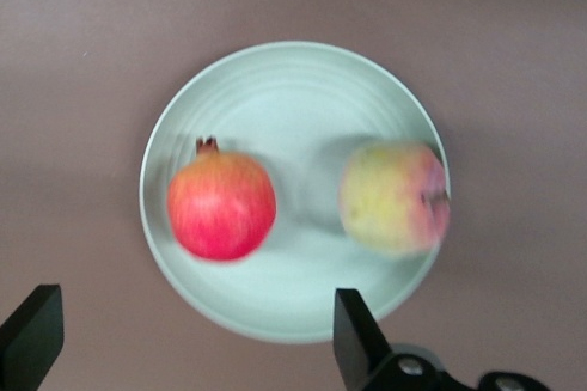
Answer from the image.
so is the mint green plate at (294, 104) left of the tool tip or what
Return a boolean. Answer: false
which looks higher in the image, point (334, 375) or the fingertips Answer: The fingertips are higher in the image.
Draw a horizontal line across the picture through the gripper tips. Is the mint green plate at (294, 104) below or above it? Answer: The mint green plate at (294, 104) appears above the gripper tips in the picture.
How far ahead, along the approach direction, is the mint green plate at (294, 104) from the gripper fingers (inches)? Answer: 7.7 inches more.
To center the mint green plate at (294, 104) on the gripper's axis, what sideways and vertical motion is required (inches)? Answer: Move 2.4 inches to the right and 2.2 inches up.
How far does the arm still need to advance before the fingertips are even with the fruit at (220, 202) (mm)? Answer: Looks like 140 millimeters.
